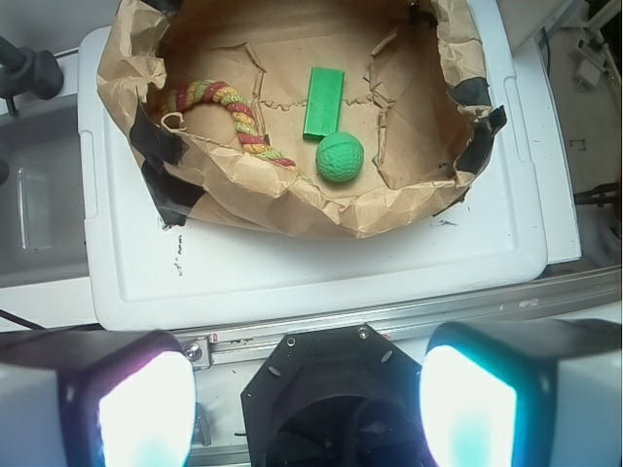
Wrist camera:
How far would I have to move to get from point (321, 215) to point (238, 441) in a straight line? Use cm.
23.2
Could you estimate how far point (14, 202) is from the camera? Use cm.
30.9
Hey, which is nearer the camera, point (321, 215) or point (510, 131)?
point (321, 215)
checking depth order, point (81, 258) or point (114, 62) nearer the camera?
point (114, 62)
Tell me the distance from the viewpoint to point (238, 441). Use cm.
28.4
